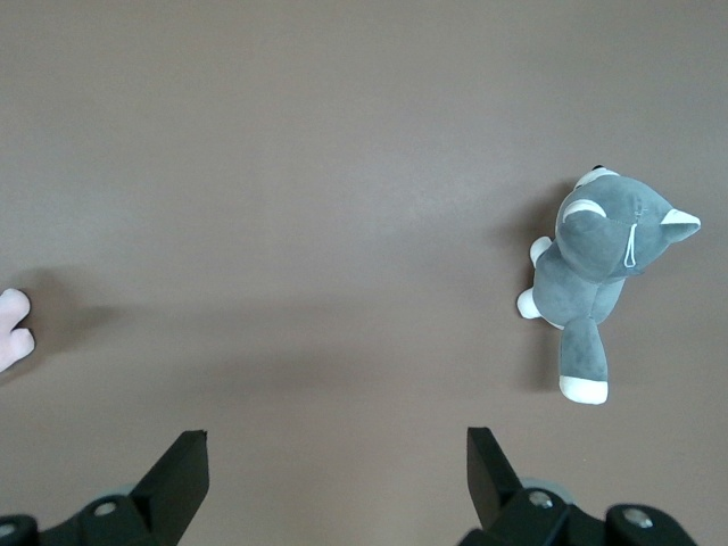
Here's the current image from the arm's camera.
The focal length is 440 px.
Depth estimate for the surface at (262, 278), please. 60.1 centimetres
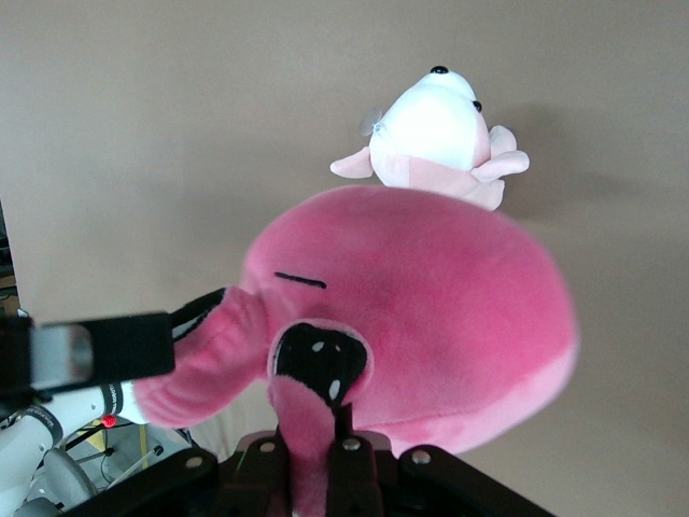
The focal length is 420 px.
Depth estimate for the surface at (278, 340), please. 14.2 centimetres
